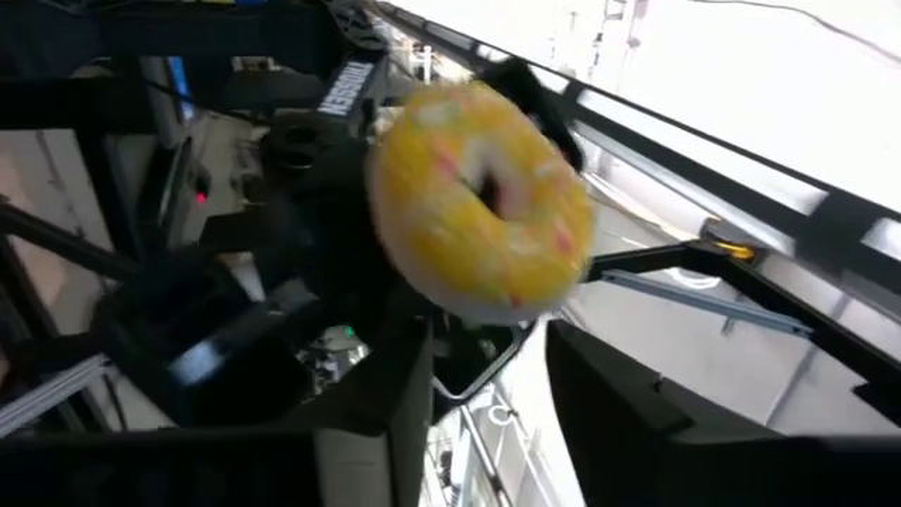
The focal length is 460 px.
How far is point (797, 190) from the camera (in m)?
1.077
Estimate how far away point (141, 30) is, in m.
0.408
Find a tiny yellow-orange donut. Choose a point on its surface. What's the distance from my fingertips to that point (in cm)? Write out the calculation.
Where the fingertips would meet: pixel (496, 337), depth ≈ 11.0 cm
Tiny yellow-orange donut: pixel (493, 262), depth ≈ 8.3 cm
Ahead = object depth - fingertip depth = 8.3 - 11.0 = -2.7 cm
Right of the fingertips ≈ -0.3 cm
Down from the fingertips ≈ -1.8 cm
Distance = √(ahead² + right² + down²) = √((-2.7)² + (-0.3)² + (-1.8)²) = 3.3 cm
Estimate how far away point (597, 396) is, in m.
0.080
